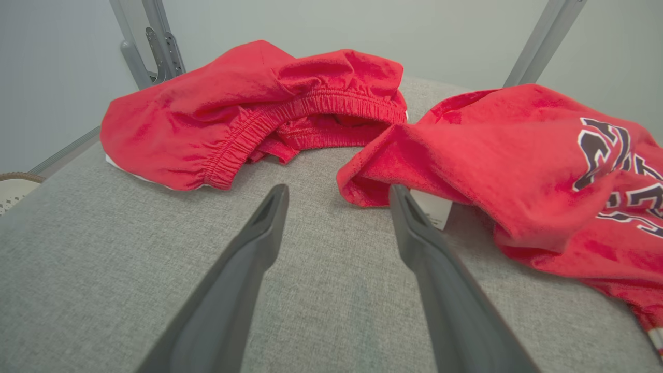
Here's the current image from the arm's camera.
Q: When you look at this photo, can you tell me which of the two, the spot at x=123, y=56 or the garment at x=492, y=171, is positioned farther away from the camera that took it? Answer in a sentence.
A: In terms of distance to the camera, between the spot at x=123, y=56 and the garment at x=492, y=171 the larger belongs to the spot at x=123, y=56.
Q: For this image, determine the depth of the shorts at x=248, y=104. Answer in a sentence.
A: The z-distance from the camera to the shorts at x=248, y=104 is 185 millimetres.
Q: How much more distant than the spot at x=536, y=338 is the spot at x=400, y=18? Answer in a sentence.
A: Compared with the spot at x=536, y=338, the spot at x=400, y=18 is farther from the lens by 434 millimetres.
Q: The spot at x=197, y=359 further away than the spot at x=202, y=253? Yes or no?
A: no
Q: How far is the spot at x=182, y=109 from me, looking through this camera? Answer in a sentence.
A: The spot at x=182, y=109 is at a depth of 195 millimetres.
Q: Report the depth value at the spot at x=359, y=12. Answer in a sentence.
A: In camera coordinates, the spot at x=359, y=12 has a depth of 580 millimetres.
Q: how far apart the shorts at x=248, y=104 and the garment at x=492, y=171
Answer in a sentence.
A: The distance from the shorts at x=248, y=104 to the garment at x=492, y=171 is 164 millimetres.
